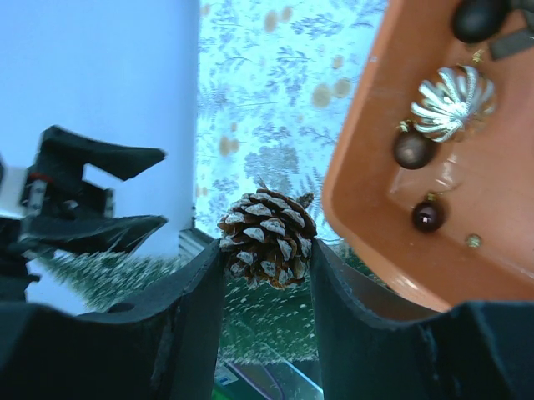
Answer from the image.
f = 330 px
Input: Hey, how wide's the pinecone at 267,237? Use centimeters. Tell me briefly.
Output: The breadth of the pinecone at 267,237 is about 3.8 cm.
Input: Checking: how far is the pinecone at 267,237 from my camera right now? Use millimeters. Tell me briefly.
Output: The camera is separated from the pinecone at 267,237 by 132 mm.
